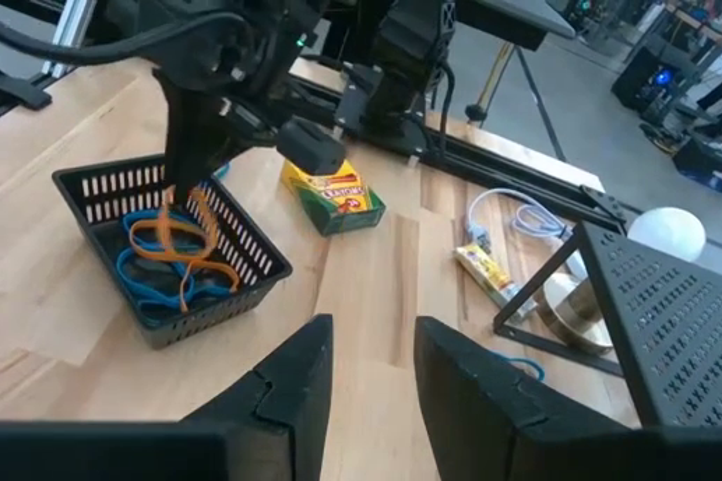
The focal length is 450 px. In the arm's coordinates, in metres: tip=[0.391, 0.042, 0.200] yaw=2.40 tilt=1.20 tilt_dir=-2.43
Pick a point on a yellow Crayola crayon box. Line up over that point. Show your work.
Yellow Crayola crayon box: pixel (341, 204)
Spot straight below the gripper: below the image
Error right in the image ≈ 0.046 m
Error up in the image ≈ 0.297 m
Image right, in the arm's axes = (cos(yaw), sin(yaw)) = (cos(2.40), sin(2.40)) = (-0.737, 0.675)
Image up, in the arm's axes = (-sin(yaw), cos(yaw)) = (-0.675, -0.737)
Move = error right * image right + error up * image up = 0.046 * (-0.737, 0.675) + 0.297 * (-0.675, -0.737) = (-0.234, -0.188) m
New position = tip + move = (0.391, 0.042) + (-0.234, -0.188) = (0.157, -0.146) m
Length of the move = sqrt((-0.234)^2 + (-0.188)^2) = 0.300 m
Lined up already (within 0.02 m)? 0.300 >= 0.02, so no
